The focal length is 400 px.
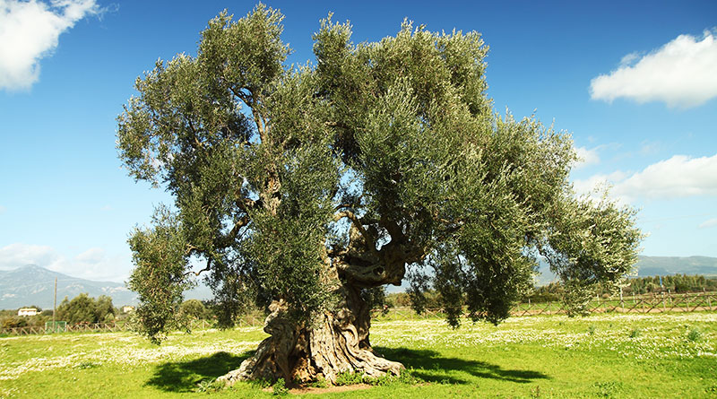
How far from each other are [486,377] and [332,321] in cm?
785

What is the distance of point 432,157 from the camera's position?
17328 millimetres

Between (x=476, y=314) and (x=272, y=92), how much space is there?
16.6 meters

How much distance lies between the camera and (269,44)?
2206 cm

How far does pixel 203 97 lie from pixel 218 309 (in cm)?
1233

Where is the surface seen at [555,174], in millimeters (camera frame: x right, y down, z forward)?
(9247, -1180, 18938)

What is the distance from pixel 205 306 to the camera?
24594 millimetres

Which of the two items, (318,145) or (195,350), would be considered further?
(195,350)

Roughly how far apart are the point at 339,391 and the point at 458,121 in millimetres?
13477

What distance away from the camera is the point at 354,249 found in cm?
2280

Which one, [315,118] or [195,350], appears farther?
[195,350]

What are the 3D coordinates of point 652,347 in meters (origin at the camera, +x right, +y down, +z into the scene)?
(16.08, 8.08, 22.00)

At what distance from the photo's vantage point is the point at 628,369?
18.7m

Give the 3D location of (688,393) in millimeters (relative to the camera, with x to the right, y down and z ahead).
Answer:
(11714, 6866, 14289)

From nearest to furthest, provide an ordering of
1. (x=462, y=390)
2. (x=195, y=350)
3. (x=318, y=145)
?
(x=462, y=390) → (x=318, y=145) → (x=195, y=350)

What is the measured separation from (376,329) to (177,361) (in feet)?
80.2

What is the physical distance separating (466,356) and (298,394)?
1266cm

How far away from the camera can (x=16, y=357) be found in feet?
106

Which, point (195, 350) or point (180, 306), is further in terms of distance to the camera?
point (195, 350)

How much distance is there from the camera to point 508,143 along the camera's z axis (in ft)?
62.2

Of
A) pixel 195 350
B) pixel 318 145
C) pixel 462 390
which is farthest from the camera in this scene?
pixel 195 350

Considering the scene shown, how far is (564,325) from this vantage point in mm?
37000

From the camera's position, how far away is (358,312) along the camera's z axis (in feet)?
74.2
